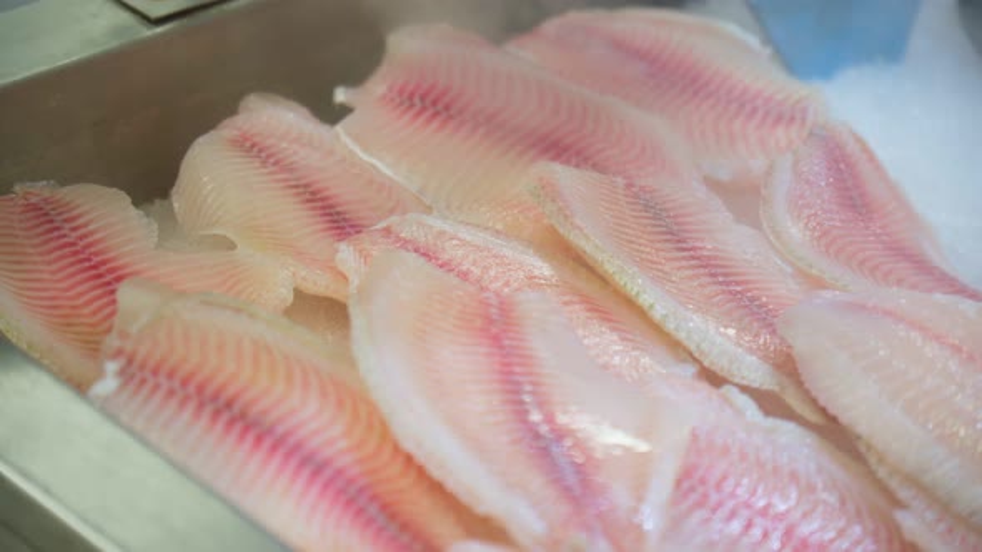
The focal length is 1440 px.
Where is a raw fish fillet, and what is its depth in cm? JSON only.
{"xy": [531, 271], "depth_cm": 58.9}
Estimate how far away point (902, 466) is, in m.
0.538
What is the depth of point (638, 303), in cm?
59.4
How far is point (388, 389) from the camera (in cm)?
52.2
